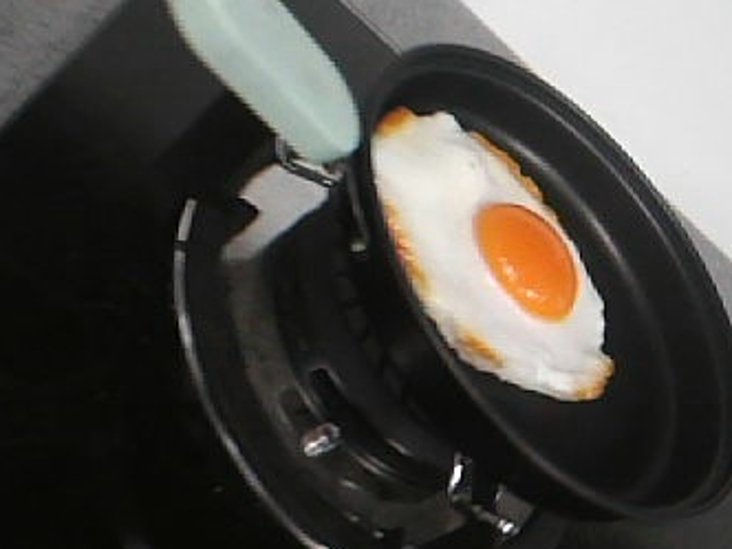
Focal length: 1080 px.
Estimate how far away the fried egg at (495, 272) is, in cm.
33.8
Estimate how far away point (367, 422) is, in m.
0.33
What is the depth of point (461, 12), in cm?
59.1
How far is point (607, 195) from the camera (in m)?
0.41
